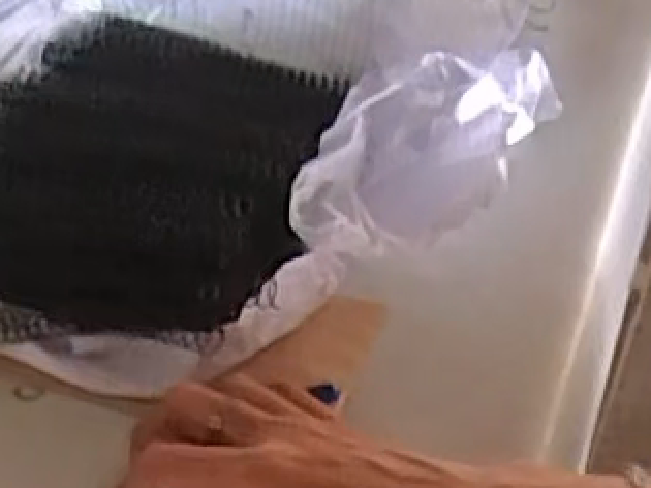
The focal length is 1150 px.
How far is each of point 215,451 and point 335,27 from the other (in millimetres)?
269

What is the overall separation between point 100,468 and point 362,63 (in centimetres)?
24.7

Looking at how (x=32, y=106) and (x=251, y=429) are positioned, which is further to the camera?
(x=32, y=106)

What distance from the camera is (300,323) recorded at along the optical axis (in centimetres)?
51.7

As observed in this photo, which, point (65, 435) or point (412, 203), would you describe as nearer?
point (65, 435)

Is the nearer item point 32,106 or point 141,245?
point 141,245

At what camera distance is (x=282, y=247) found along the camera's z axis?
1.614ft

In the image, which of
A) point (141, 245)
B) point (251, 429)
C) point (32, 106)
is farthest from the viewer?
point (32, 106)

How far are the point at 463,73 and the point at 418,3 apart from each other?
0.05m

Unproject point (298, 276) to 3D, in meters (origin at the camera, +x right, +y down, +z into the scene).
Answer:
(-0.011, 0.013, 0.496)

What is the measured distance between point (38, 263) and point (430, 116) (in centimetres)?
18.7

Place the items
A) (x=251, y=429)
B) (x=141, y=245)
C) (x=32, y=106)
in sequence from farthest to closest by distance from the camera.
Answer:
(x=32, y=106), (x=141, y=245), (x=251, y=429)

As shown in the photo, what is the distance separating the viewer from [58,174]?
20.50 inches

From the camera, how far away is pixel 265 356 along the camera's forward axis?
50.7 cm

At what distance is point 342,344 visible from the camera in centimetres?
52.3

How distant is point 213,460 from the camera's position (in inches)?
16.92

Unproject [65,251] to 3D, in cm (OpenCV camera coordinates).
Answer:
(-11.2, 0.2, 51.4)

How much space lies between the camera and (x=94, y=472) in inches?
19.23

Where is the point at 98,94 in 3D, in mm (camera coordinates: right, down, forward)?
(-109, -73, 562)

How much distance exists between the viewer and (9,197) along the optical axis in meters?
0.52

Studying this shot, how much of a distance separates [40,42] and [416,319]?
246mm

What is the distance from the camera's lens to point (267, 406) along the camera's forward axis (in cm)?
45.4

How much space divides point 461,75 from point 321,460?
8.52 inches
